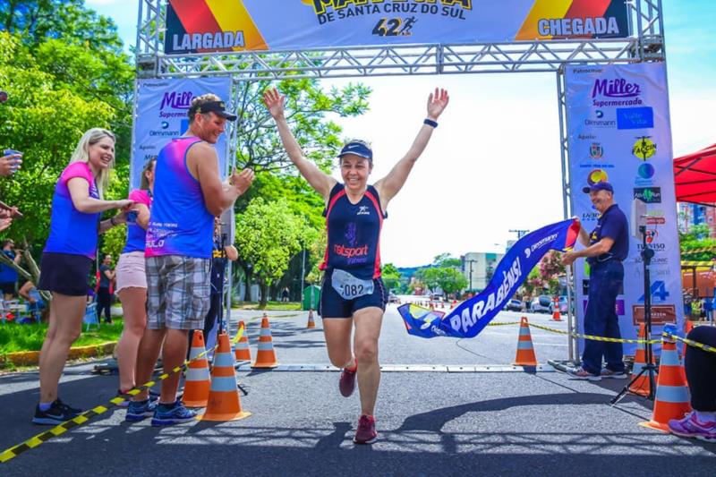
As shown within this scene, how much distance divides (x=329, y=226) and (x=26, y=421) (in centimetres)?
273

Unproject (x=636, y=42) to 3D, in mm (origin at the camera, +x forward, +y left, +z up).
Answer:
(7824, -4017, 2824)

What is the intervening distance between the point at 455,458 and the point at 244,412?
6.55 ft

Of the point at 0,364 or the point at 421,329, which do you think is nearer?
the point at 421,329

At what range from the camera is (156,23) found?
8.27m

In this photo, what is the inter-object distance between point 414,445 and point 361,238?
146 centimetres

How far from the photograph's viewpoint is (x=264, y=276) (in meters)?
40.2

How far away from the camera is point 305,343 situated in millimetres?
11859

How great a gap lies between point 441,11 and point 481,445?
6582 mm

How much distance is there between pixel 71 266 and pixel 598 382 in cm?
557

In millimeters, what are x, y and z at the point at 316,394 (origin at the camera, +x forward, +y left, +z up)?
(5441, 417, -1561)

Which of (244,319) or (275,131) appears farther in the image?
(244,319)

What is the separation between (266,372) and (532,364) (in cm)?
367

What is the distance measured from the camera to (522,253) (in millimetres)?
5992

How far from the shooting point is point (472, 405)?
494 centimetres

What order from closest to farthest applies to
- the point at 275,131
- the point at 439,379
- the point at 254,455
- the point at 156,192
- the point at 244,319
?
the point at 254,455 < the point at 156,192 < the point at 439,379 < the point at 275,131 < the point at 244,319

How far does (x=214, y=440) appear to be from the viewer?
3.67 m

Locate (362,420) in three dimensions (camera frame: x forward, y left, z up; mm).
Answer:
(3670, -33, -1228)

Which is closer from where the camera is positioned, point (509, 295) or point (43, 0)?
point (509, 295)

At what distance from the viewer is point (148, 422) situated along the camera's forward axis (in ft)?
13.7

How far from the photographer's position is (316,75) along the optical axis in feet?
28.7

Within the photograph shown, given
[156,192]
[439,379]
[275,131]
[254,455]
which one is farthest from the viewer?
[275,131]

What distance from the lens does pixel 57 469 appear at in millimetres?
3020
